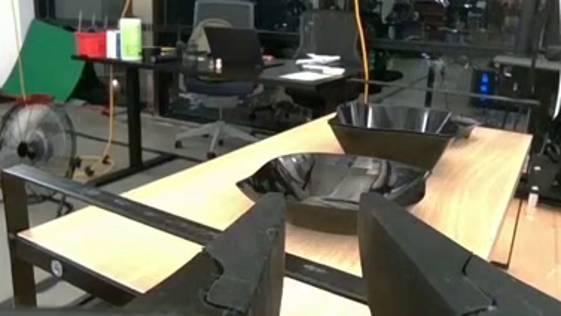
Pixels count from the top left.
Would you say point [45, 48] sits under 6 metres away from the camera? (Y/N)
Y

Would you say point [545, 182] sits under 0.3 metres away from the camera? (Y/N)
N

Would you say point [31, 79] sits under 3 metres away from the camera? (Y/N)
N

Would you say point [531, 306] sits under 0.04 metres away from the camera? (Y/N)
N

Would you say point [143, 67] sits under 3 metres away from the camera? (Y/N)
Y

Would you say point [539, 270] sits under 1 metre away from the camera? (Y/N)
Y

